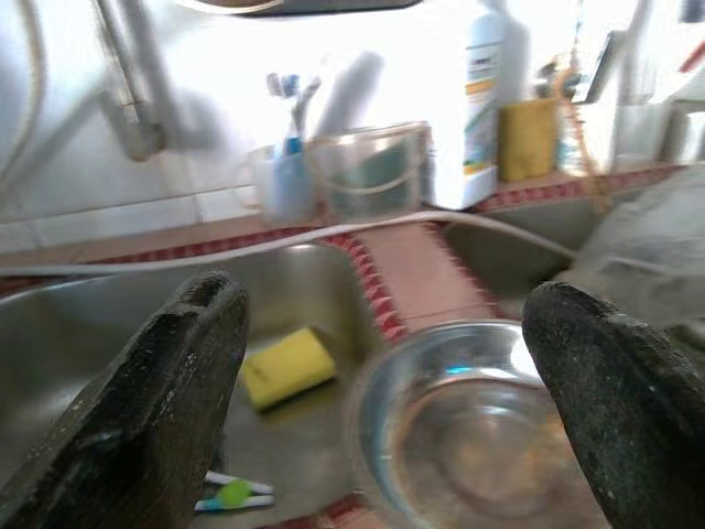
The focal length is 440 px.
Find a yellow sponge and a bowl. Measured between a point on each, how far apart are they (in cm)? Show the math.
Yellow sponge: pixel (294, 364), depth: about 49.0 cm
Bowl: pixel (458, 443), depth: about 22.6 cm
Difference across the image: about 12.1 cm
Depth difference = 49.0 - 22.6 = 26.4 cm
Total distance = sqrt(difference across the image^2 + depth difference^2) = sqrt(12.1^2 + 26.4^2) = 29.0 cm
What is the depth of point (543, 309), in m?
0.096
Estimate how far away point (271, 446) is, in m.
0.438
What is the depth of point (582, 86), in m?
0.481
